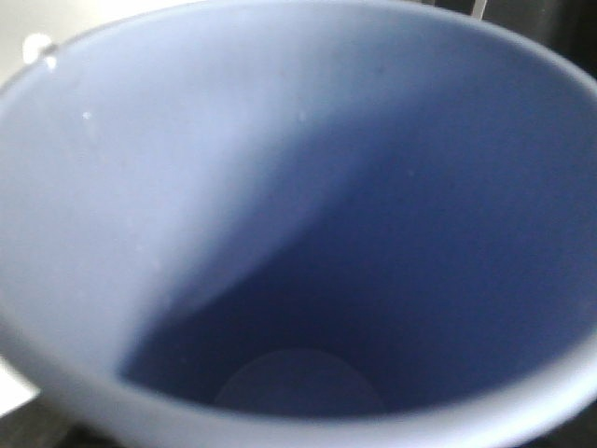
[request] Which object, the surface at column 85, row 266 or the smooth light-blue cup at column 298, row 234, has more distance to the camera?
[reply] The smooth light-blue cup at column 298, row 234.
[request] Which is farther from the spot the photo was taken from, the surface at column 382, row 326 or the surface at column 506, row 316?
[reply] The surface at column 382, row 326.
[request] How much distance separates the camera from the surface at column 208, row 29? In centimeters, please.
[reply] 9.7 cm.
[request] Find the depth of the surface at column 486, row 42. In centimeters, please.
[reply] 9.4 cm.
